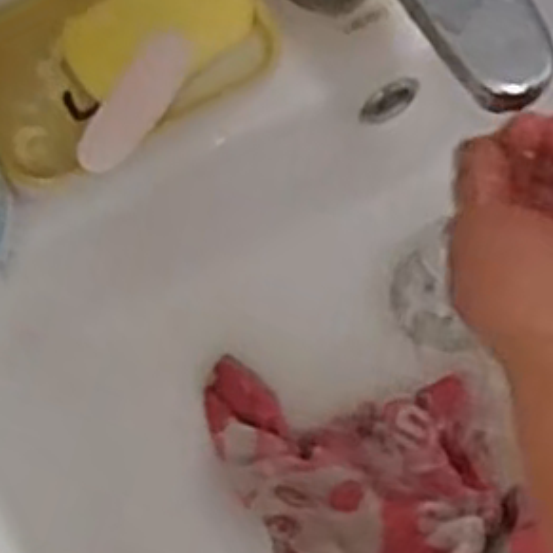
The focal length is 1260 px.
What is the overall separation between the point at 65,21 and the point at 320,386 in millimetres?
240

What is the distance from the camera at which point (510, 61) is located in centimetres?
44.5

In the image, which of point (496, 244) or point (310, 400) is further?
point (310, 400)

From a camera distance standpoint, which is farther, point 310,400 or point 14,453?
point 310,400

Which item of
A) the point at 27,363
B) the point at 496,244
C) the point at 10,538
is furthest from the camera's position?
the point at 27,363

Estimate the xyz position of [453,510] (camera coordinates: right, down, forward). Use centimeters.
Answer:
(8.7, 11.5, 62.1)

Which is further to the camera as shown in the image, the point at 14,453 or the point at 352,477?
the point at 352,477

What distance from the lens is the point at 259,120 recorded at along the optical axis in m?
0.568

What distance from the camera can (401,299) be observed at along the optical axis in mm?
649

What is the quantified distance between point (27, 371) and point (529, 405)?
0.888 feet

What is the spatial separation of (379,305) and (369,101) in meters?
0.129

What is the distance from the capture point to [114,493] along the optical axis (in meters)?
0.586

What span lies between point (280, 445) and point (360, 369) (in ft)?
0.250

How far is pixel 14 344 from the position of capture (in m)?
0.585

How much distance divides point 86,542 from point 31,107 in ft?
0.629

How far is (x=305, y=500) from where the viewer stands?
610mm

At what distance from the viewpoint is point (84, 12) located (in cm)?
53.8

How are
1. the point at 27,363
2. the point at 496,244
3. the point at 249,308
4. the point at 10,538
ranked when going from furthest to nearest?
the point at 249,308
the point at 27,363
the point at 10,538
the point at 496,244

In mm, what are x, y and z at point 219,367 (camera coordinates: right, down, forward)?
(-29, 47, 645)

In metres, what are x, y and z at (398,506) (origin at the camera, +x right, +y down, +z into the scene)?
(0.060, 0.114, 0.623)

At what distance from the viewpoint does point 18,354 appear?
58.5 centimetres

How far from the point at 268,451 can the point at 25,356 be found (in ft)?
0.417

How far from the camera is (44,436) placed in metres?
0.572
